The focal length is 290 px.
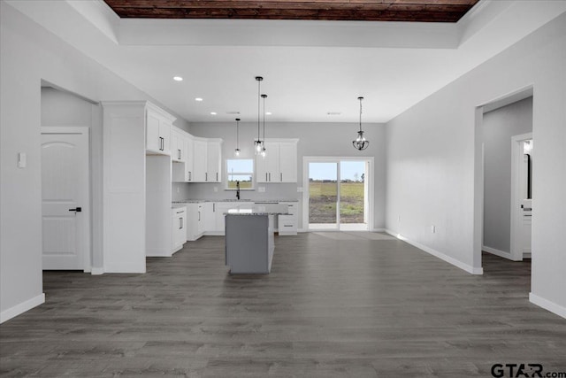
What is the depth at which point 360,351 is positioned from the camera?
7.46 feet

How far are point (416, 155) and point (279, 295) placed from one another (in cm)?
443

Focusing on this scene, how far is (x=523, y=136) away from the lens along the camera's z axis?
499cm

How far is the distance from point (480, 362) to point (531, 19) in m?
3.31

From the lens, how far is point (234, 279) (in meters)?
4.05

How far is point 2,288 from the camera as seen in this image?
2.70 m

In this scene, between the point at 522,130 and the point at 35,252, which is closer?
the point at 35,252

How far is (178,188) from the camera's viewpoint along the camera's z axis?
23.0ft

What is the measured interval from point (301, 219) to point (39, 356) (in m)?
6.34

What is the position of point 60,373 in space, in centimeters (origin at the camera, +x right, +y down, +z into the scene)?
(-155, 128, 202)

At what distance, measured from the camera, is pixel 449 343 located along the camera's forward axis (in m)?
2.40

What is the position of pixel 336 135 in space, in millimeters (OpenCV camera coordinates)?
(1490, -1477, 8062)

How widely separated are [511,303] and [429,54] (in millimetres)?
3143

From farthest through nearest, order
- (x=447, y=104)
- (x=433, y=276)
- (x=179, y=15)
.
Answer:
1. (x=447, y=104)
2. (x=433, y=276)
3. (x=179, y=15)

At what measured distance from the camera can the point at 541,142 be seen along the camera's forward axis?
316cm

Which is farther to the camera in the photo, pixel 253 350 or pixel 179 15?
pixel 179 15

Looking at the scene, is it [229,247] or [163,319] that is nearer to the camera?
[163,319]

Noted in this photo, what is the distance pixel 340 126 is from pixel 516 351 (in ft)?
21.4

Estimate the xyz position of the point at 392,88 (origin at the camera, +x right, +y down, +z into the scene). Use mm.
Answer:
(1927, -1779, 5109)

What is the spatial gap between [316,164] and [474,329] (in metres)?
5.92

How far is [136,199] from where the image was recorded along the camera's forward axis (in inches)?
168

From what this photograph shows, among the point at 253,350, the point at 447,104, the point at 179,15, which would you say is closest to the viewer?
the point at 253,350

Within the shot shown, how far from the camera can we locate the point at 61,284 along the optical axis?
149 inches
